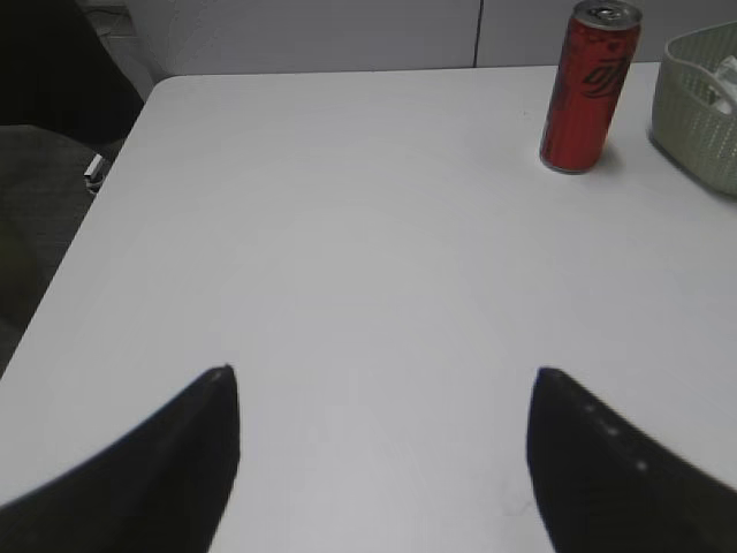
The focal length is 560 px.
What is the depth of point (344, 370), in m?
0.39
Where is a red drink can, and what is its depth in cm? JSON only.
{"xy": [602, 33], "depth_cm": 43.6}
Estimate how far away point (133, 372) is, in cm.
39.6
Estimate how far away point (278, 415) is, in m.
0.37
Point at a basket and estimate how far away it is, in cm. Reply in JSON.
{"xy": [694, 131], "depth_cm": 49.4}
